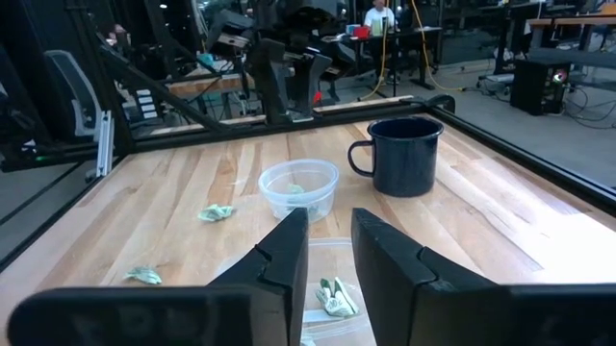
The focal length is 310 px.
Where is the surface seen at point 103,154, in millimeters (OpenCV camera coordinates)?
(-436, -41, 666)

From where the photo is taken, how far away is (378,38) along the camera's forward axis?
11.475ft

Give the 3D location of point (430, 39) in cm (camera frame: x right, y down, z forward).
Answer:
(155.3, -167.0, 389.5)

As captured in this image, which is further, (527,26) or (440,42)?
(440,42)

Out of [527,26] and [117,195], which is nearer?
[117,195]

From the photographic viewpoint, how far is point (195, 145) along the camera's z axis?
74.4 cm

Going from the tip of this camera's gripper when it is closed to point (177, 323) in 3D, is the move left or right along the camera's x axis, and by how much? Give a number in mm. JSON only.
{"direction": "left", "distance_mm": 25}

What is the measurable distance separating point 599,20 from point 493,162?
2.93m

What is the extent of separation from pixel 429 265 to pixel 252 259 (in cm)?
3.8

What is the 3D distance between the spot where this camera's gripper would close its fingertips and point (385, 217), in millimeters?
308

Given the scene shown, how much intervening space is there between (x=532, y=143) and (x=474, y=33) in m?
2.55

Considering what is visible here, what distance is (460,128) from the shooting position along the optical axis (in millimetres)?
650

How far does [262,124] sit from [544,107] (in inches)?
123.39

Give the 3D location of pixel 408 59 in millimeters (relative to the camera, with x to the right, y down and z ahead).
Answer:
(1280, -1435, 3919)

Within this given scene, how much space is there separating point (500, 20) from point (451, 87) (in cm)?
88.9

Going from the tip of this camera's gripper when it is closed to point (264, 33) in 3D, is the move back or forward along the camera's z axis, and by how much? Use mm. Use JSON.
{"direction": "forward", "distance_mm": 228}

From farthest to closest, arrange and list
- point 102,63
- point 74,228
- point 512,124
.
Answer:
point 512,124
point 102,63
point 74,228

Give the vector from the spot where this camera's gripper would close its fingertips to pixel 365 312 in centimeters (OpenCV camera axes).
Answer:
(4.1, 10.4, 16.4)

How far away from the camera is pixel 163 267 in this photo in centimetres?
36.0

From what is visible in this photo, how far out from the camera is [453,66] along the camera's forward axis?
4.62 m

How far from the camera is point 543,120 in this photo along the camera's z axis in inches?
107.26

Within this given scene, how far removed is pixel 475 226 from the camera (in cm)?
36.4

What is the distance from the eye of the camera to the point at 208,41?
33.5cm

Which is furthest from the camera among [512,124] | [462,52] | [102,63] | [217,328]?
[462,52]

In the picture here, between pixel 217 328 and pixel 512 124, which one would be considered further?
pixel 512 124

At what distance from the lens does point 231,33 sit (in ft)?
1.07

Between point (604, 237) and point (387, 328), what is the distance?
0.39 meters
